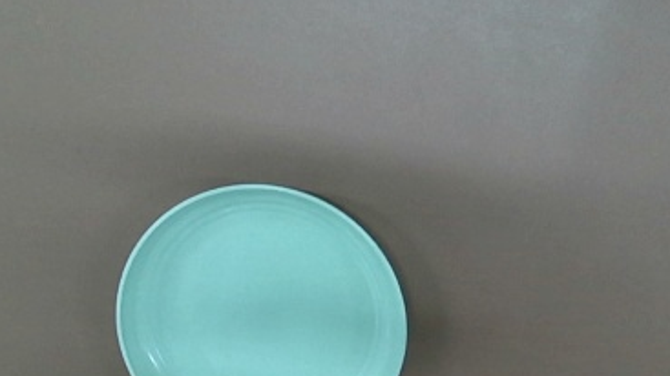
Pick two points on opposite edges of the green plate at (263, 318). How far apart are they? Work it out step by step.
True size ≈ 19.4 cm
Opposite edges: (117, 322), (406, 322)
Size in the image = 406 − 117 = 289 px
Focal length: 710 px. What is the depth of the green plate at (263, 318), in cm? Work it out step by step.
Depth = focal length × true size / size in the image = 710 × 19.4 / 289 = 47.7 cm
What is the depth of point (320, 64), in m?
0.451
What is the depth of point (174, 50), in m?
0.455
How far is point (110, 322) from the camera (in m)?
0.508
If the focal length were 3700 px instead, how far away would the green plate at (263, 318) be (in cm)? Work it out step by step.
Depth = focal length × true size / size in the image = 3700 × 19.4 / 289 = 248.4 cm
